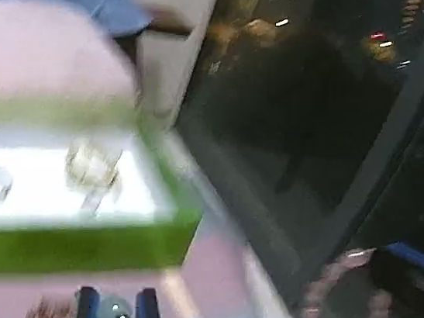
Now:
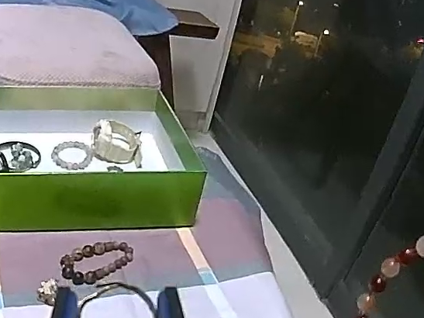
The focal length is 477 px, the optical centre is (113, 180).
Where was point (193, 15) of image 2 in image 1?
[168, 13]
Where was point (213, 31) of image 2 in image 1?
[187, 31]
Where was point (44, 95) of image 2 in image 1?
[13, 109]
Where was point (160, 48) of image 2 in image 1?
[130, 46]
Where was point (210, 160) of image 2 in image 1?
[192, 185]
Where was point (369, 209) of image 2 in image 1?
[344, 225]
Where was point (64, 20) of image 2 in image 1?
[33, 16]
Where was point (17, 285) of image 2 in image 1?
out of view
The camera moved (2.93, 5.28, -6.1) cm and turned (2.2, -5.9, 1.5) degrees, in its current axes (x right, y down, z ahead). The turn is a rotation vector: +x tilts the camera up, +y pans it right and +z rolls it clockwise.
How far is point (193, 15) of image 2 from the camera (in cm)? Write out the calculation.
In image 1: (168, 13)
Lens distortion: too large to triangulate
Depth ≈ 123.9 cm
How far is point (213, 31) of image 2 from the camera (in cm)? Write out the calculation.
In image 1: (187, 31)
Lens distortion: too large to triangulate
Depth ≈ 119.3 cm
